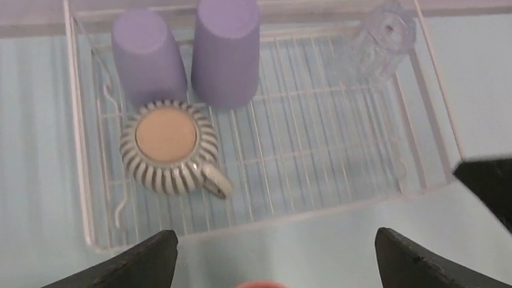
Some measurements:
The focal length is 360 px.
Q1. Imagine the robot picked up the rack at (349,148) and placed it at the ribbed mug at (167,144). Would it have moved the object closer to the camera or farther from the camera?
A1. Closer

Q2. quick one: does the ribbed mug at (167,144) move right or left to get to the rack at (349,148)?
A2. Right

Q3. Pretend the robot grabs the rack at (349,148) and brings it to the handle at (213,180). Does the gripper carry it left or right in the frame?
A3. Left

Q4. Does the ribbed mug at (167,144) span more than 200 mm in width?
A4. Nope

